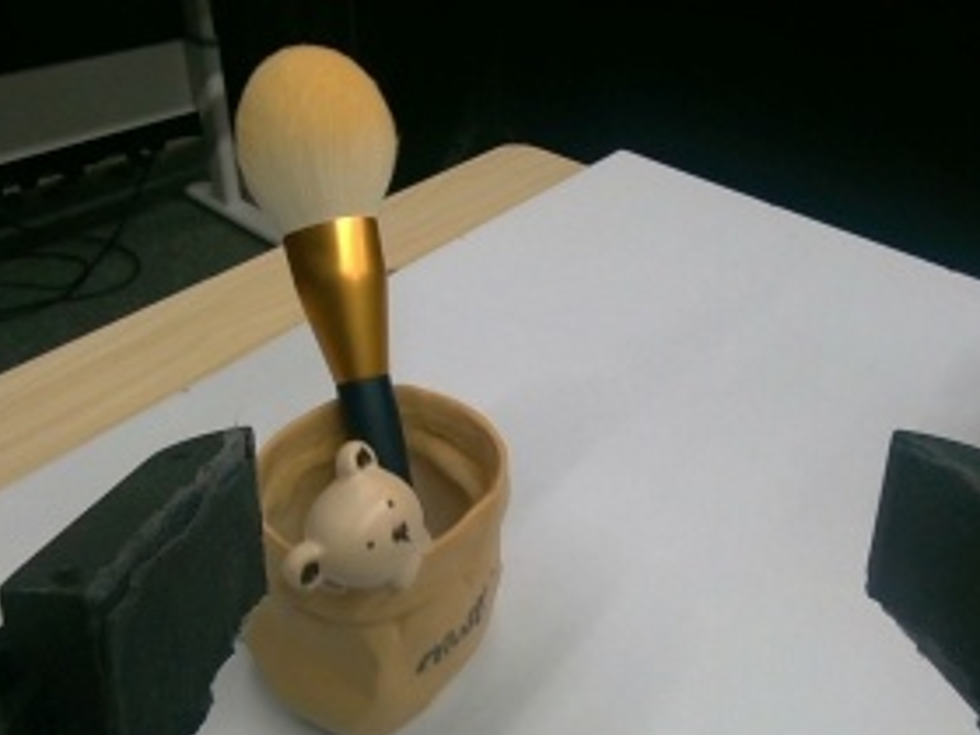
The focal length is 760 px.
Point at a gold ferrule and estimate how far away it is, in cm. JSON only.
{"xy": [334, 250], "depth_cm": 21.6}
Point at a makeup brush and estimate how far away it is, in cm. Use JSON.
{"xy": [316, 134], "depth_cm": 20.7}
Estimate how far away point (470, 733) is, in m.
0.24
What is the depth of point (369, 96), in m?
0.22
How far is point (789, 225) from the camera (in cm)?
51.5
